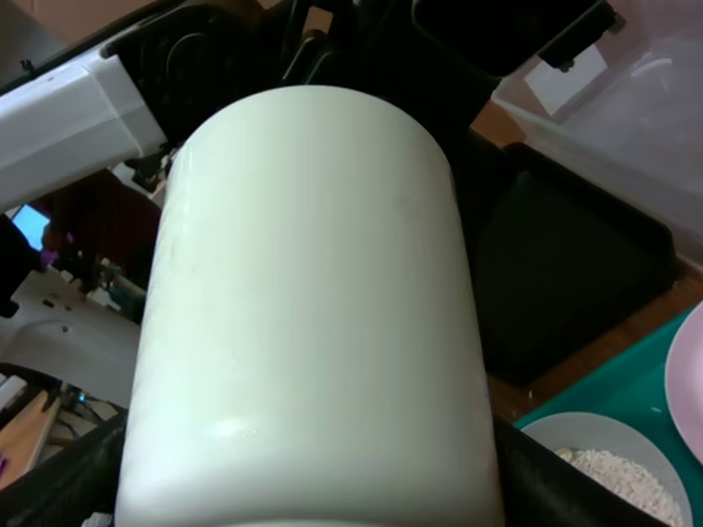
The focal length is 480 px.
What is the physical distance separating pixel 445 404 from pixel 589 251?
0.455 metres

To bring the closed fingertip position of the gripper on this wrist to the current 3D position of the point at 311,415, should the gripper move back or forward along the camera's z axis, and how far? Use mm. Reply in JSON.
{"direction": "back", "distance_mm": 31}

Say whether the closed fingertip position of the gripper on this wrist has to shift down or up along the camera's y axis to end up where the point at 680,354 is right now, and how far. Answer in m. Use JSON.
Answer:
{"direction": "down", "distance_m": 0.028}

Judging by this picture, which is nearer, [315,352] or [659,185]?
[315,352]

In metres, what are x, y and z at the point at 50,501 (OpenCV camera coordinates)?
(-0.039, 0.031, 0.058)

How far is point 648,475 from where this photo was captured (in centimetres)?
32.6

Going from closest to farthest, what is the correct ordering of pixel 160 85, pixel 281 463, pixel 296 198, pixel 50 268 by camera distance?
pixel 281 463 < pixel 296 198 < pixel 160 85 < pixel 50 268

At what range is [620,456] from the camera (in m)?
0.336

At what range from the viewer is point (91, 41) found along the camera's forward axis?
216 mm

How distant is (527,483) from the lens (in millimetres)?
73

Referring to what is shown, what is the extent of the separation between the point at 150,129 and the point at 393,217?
187mm

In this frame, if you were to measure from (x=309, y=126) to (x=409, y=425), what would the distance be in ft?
0.182

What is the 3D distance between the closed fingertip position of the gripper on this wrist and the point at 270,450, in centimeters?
3.5

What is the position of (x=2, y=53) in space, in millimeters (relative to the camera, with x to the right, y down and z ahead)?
(-2542, -1536, 3193)

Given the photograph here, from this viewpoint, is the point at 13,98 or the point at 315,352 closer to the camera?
the point at 315,352

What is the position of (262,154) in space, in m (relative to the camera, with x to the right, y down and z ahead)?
(-0.016, -0.020, 0.086)

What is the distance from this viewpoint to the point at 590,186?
0.475 metres

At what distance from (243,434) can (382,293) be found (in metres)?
0.029

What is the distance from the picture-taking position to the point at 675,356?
0.348 meters

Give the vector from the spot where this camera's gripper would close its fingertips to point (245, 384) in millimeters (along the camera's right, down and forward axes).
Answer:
(-5, -18, -29)

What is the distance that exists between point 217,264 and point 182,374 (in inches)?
0.72

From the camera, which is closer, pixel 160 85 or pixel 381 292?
pixel 381 292

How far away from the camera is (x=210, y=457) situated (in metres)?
0.061

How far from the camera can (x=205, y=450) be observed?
0.062m

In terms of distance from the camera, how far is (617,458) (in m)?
0.338

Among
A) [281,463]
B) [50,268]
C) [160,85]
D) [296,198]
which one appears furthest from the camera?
[50,268]
